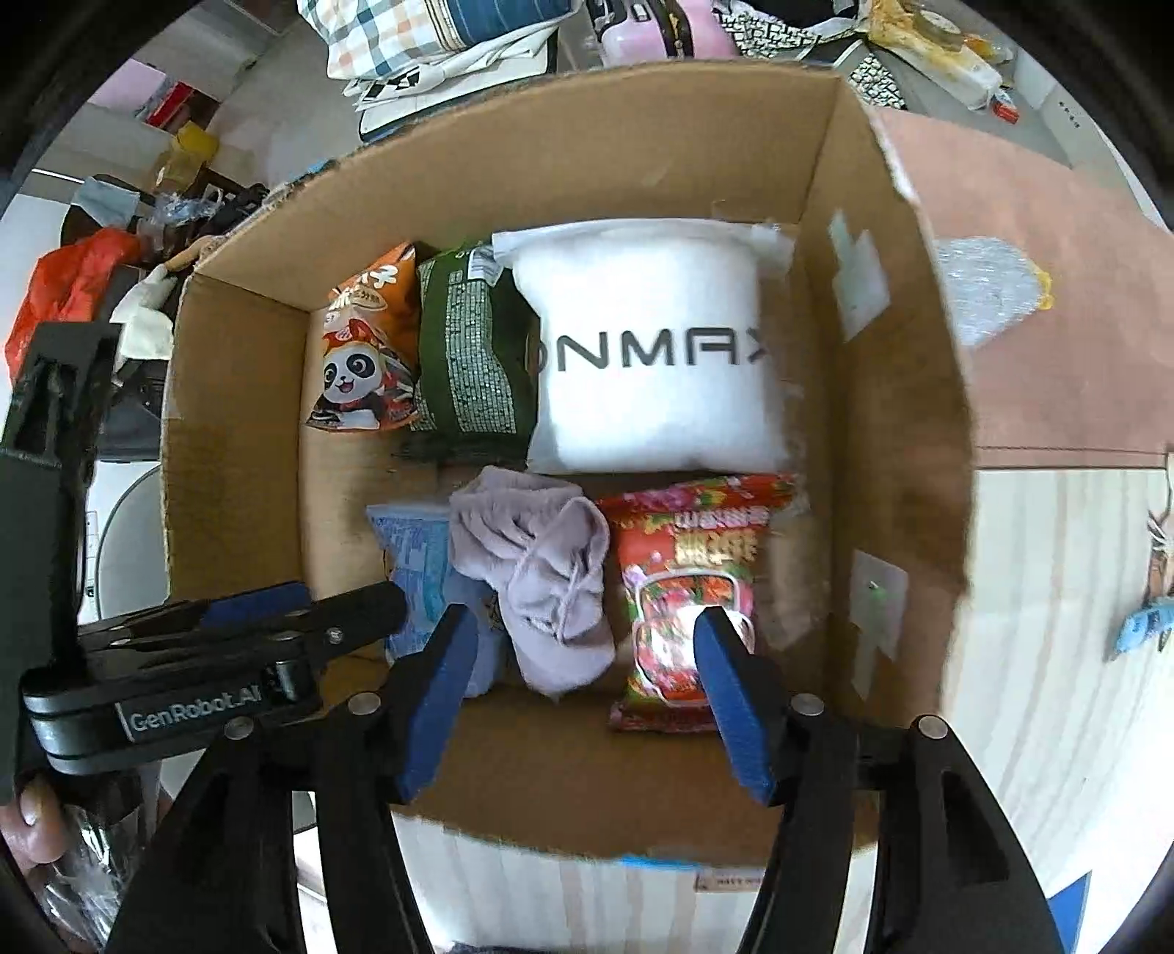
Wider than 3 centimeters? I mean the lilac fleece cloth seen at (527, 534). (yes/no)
yes
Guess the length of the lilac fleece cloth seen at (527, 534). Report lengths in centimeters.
It measures roughly 9.7 centimeters.
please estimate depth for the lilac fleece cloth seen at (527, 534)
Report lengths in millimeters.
Its depth is about 172 millimeters.
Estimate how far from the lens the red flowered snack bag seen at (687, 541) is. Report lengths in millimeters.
Approximately 170 millimeters.
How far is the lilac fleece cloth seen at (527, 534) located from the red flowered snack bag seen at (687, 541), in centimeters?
It's about 6.1 centimeters.
